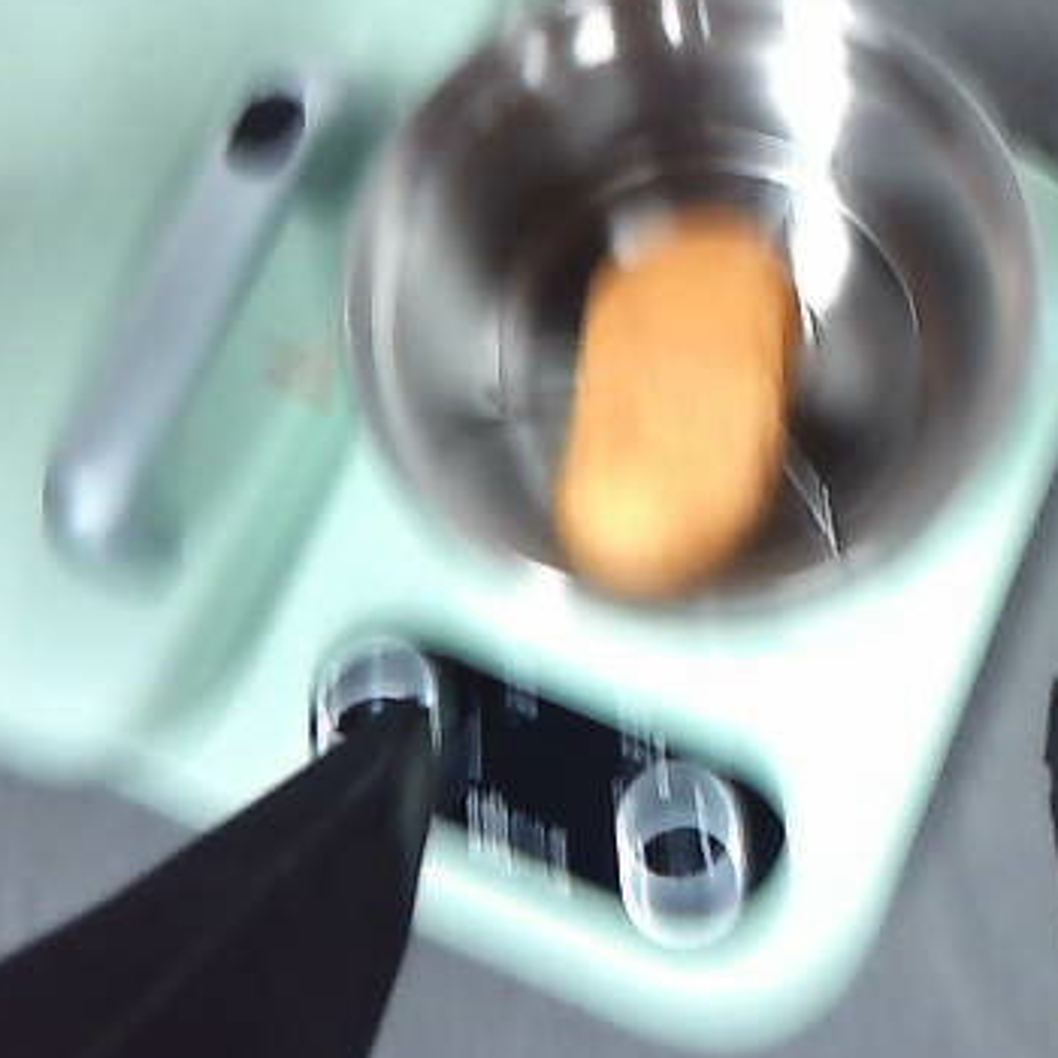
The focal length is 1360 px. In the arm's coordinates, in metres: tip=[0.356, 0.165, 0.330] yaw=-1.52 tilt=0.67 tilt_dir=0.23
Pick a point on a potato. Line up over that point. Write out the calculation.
Potato: pixel (675, 403)
Going straight down, the gripper lands at: (854, 786)
Gap right in the image ≈ -0.033 m
Gap up in the image ≈ 0.078 m
Image right, in the arm's axes = (cos(yaw), sin(yaw)) = (cos(-1.52), sin(-1.52)) = (0.051, -0.999)
Image up, in the arm's axes = (-sin(yaw), cos(yaw)) = (0.999, 0.051)
Move = gap right * image right + gap up * image up = -0.033 * (0.051, -0.999) + 0.078 * (0.999, 0.051) = (0.076, 0.037) m
New position = tip + move = (0.356, 0.165) + (0.076, 0.037) = (0.432, 0.202) m
Distance to move = sqrt(0.076^2 + 0.037^2) = 0.085 m
Lined up already (within 0.02 m)? 0.085 >= 0.02, so no
